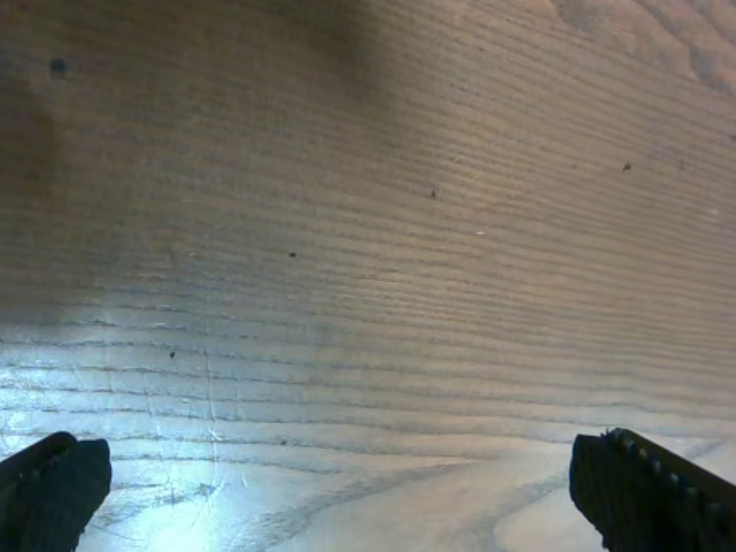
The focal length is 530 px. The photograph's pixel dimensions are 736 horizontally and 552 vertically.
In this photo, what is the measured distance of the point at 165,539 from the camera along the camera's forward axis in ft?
0.560

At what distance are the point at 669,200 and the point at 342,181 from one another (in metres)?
0.167

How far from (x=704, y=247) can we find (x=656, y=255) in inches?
1.43

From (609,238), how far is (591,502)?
0.549 ft

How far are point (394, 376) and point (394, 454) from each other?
3.3cm

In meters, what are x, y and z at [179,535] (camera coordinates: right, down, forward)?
(-0.064, 0.088, 0.173)

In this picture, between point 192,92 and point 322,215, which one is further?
point 322,215

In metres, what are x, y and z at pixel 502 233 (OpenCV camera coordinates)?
(0.052, -0.017, 0.208)

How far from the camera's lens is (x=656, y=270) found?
25.6cm

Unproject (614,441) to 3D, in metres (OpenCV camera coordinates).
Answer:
(0.040, 0.027, 0.087)

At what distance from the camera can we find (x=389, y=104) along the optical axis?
0.571 feet

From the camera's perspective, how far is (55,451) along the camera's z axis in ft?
0.266

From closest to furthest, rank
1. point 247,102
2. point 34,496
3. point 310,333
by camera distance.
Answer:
point 34,496, point 247,102, point 310,333

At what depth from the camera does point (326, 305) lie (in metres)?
0.180

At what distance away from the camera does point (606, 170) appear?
227 millimetres

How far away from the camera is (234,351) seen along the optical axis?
168 millimetres

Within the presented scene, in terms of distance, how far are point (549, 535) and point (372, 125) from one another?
8.63 inches

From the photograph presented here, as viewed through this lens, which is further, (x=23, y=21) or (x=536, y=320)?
(x=536, y=320)

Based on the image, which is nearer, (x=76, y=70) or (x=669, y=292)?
(x=76, y=70)

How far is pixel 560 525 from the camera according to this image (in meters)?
0.266

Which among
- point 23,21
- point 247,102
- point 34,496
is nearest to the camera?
point 34,496

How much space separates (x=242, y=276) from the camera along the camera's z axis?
6.45 inches

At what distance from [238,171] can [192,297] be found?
0.041 m
